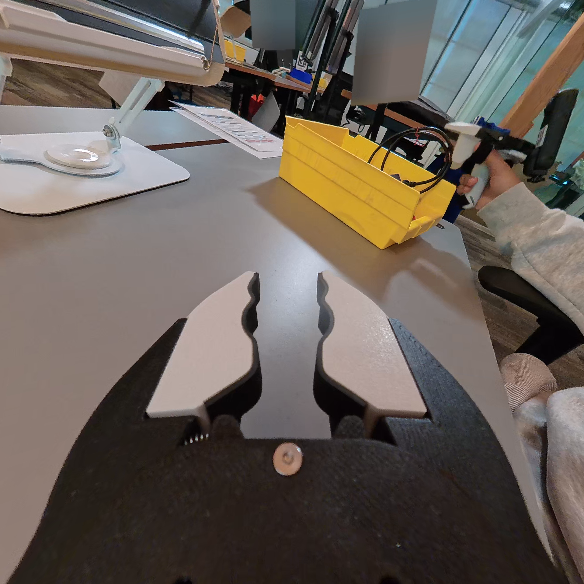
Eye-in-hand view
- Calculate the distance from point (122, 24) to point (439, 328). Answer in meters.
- 0.44m.
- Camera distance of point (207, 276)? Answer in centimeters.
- 24cm.
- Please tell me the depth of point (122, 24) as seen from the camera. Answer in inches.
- 8in.
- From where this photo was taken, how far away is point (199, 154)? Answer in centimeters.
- 46cm.
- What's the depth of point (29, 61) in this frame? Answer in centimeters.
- 267cm.
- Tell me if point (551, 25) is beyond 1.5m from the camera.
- Yes.
